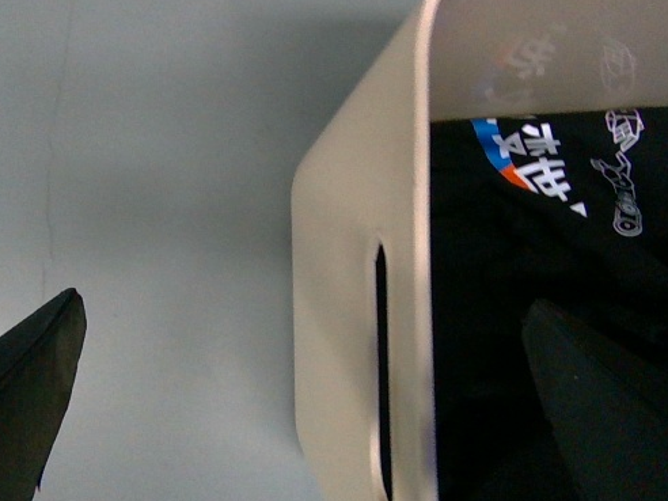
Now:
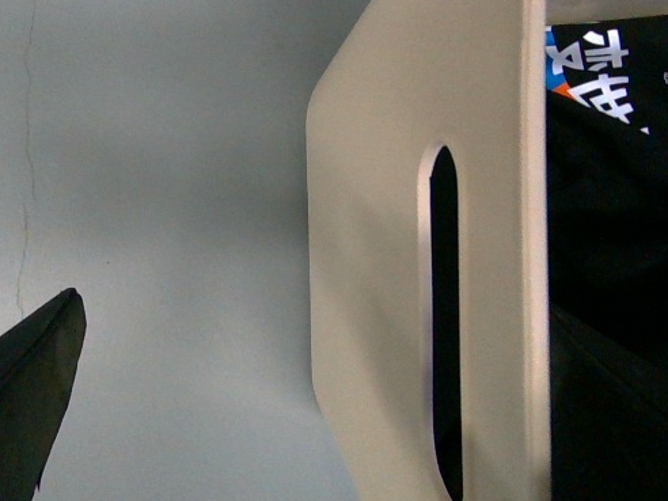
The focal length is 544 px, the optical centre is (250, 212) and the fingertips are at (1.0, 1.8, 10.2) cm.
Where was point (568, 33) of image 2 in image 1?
[509, 124]
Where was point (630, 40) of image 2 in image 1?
[560, 132]
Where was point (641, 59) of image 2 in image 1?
[571, 147]
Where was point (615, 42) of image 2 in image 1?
[548, 134]
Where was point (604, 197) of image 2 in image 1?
[544, 261]
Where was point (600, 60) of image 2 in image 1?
[538, 147]
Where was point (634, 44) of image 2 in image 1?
[564, 136]
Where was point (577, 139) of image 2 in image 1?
[519, 215]
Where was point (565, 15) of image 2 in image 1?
[509, 109]
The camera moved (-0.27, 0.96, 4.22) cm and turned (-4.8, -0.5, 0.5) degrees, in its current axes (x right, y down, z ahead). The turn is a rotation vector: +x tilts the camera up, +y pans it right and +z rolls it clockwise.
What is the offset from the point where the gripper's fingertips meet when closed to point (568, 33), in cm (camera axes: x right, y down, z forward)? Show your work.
Same point in image 1: (509, 124)
Lens distortion: small
With the camera's turn undone = (509, 124) rotated by (4.8, 0.5, -0.5) degrees = (518, 74)
Shift in x = 518 - 568 = -50 px
Pixels from centre = 518 - 250 = 268 px
Depth = (focal length · move right - pixels from centre · move ahead) / shift = (544 · (-0.27) - 268 · 4.22) / (-50) = (-146.88 - 1130.96) / (-50) = -1277.84 / (-50) = 25.6 cm
Right of the camera ≈ 15.1 cm
Down from the camera ≈ -8.6 cm
From the fingertips = (right, down, depth) - fingertips = (15.1, -8.6, 25.6) - (1.0, 1.8, 10.2) = (14.1, -10.4, 15.4) cm
Between the fingers? no
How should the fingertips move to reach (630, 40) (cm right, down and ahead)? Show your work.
Same point in image 1: (560, 132)
Lens distortion: small
With the camera's turn undone = (560, 132) rotated by (4.8, 0.5, -0.5) degrees = (571, 81)
Shift in x = 571 - 630 = -59 px
Pixels from centre = 571 - 250 = 321 px
Depth = (focal length · move right - pixels from centre · move ahead) / shift = (544 · (-0.27) - 321 · 4.22) / (-59) = (-146.88 - 1354.62) / (-59) = -1501.5 / (-59) = 25.4 cm
Right of the camera ≈ 18.0 cm
Down from the camera ≈ -8.2 cm
From the fingertips = (right, down, depth) - fingertips = (18.0, -8.2, 25.4) - (1.0, 1.8, 10.2) = (17.0, -10.0, 15.2) cm
Between the fingers? no
